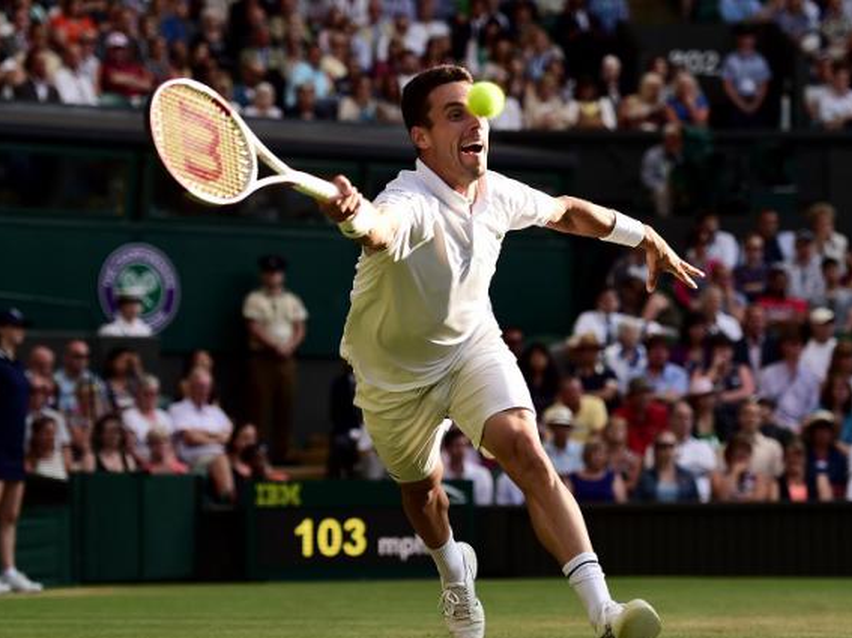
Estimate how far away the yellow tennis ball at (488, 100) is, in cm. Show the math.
Edges: (466, 100), (505, 100)
Physical size ≈ 13.9 cm
Size in the image = 505 - 466 = 39 px
Focal length ≈ 2130 px
Depth = focal length * physical size / size in the image = 2130 * 13.9 / 39 = 759.2 cm
